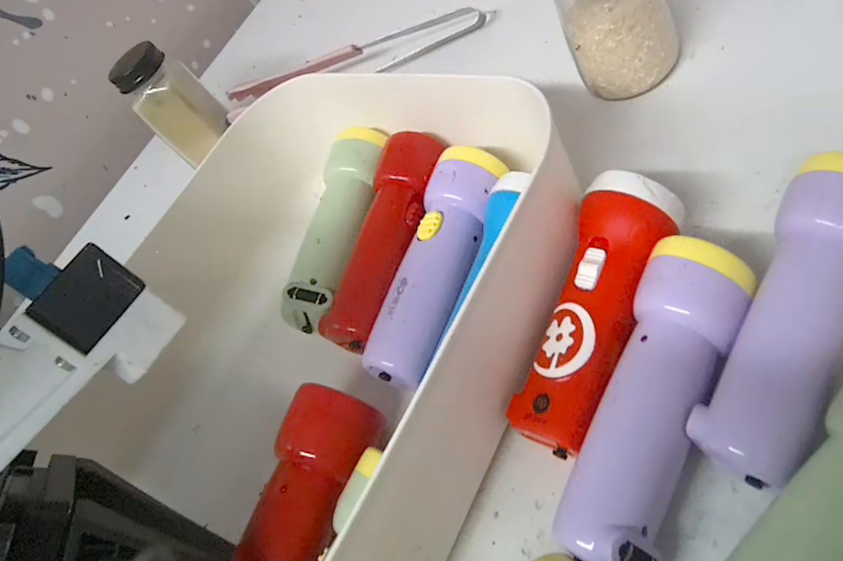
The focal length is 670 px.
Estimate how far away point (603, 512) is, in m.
0.23
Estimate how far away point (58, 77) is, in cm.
66.9
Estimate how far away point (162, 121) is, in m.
0.54
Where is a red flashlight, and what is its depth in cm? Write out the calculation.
Location: (630, 210)
Edges: (528, 437), (647, 179)
Size in pixels = sqrt((647 - 528)**2 + (437 - 179)**2) = 284 px
Actual size ~ 11.6 cm
Depth = focal length * actual size / size in pixels = 670 * 11.6 / 284 = 27.4 cm
